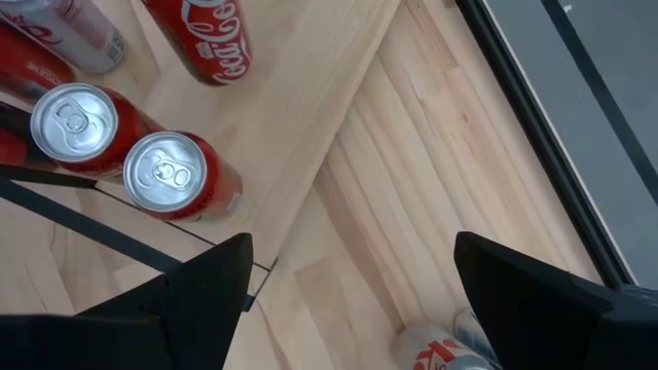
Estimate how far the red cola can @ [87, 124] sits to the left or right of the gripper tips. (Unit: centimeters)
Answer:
left 17 cm
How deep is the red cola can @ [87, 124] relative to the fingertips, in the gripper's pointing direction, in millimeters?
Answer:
127 mm
